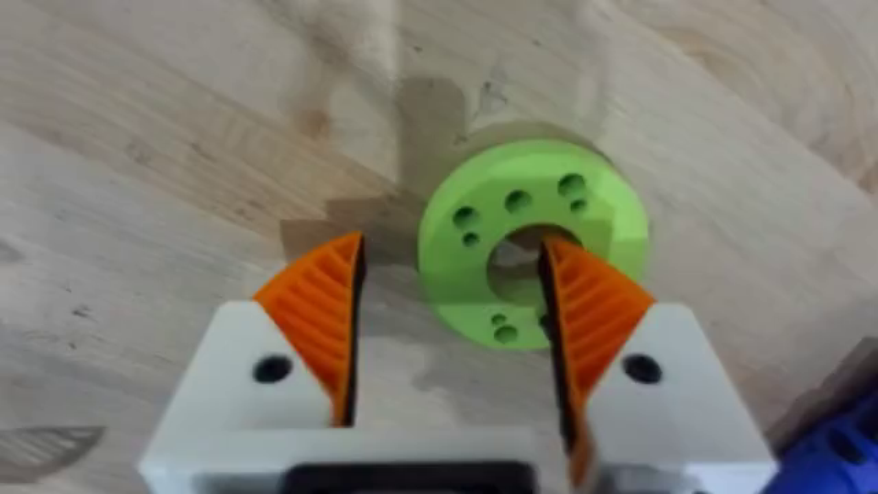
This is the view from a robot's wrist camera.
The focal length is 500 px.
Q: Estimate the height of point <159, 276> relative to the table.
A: 0.0 inches
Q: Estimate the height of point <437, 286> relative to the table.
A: 0.7 inches
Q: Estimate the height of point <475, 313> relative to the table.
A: 0.7 inches
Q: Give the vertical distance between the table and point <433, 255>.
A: 0.7 inches
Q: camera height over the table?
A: 7.0 inches
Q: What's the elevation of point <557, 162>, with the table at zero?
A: 0.7 inches
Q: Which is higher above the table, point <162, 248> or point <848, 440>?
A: point <848, 440>
